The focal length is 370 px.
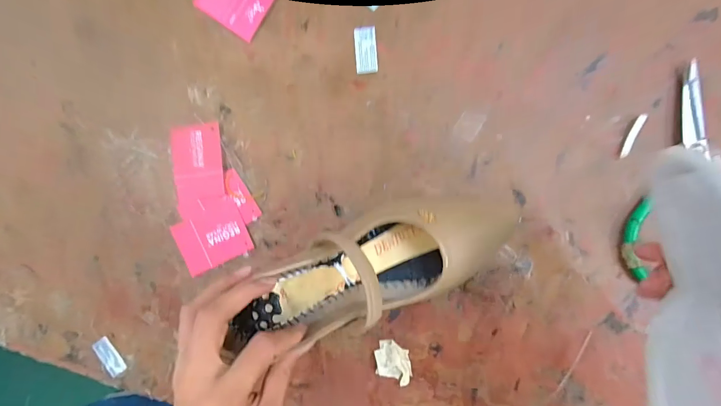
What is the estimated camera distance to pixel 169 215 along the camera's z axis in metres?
0.380

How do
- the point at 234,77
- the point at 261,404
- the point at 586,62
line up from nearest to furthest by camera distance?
the point at 261,404 < the point at 586,62 < the point at 234,77

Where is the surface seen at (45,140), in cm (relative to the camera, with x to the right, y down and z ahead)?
(-33.5, -6.7, 39.7)

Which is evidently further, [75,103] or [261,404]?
[75,103]

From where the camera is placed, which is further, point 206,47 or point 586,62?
point 206,47

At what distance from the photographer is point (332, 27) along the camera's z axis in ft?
1.177

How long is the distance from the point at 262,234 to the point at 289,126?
0.110 m

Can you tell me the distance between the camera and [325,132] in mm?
363

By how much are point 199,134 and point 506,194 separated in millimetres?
304

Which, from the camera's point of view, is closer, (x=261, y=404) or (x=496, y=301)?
(x=261, y=404)

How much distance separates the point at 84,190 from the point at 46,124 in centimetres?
7.9

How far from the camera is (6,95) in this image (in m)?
0.400

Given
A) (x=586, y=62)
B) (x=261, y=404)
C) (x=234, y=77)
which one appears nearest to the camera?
(x=261, y=404)

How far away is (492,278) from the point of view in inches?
13.60

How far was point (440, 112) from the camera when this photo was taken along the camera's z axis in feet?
1.153

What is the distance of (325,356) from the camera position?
1.203 feet

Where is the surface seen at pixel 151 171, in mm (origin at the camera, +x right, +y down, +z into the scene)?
(-215, -32, 384)

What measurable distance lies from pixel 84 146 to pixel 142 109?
0.257 ft

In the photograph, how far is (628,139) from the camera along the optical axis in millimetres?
328

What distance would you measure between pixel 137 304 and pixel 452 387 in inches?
12.88

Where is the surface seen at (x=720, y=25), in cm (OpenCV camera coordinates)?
(30.9, -15.3, 32.0)

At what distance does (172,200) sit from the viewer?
379 millimetres
